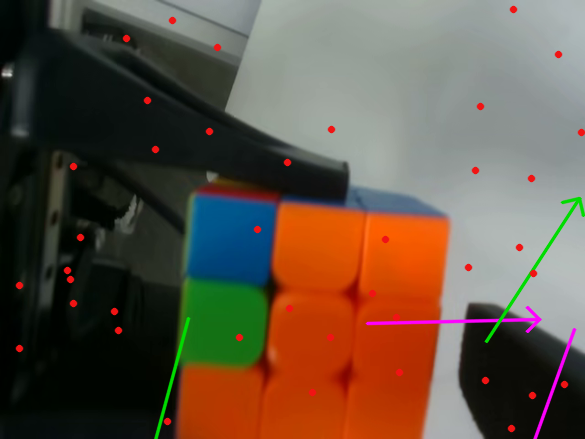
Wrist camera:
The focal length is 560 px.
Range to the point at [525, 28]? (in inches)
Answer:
14.6
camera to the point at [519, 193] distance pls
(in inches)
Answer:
13.8
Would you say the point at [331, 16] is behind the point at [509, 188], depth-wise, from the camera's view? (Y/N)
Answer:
Y
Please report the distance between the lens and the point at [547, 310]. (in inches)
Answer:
12.7
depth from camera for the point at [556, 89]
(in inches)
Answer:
13.5
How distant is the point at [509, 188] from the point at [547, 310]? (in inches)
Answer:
3.2
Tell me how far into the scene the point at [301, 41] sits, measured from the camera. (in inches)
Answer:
25.1
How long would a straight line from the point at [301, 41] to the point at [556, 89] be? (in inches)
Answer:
14.0
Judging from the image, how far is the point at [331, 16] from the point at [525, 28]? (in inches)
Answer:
10.3
